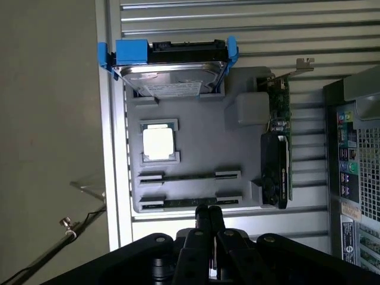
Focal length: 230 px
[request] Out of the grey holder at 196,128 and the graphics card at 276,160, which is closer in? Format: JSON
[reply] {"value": "graphics card"}
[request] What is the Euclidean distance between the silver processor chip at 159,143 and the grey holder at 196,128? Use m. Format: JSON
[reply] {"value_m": 0.059}
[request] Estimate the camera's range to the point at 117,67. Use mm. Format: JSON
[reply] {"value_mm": 199}
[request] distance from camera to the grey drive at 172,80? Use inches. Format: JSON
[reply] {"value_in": 9.1}
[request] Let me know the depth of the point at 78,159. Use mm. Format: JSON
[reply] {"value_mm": 1200}
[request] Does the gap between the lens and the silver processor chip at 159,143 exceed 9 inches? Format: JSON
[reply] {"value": true}
